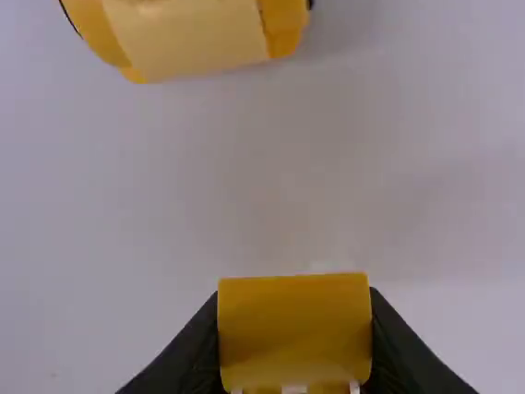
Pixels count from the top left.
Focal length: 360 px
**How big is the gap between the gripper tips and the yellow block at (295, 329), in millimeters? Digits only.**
21

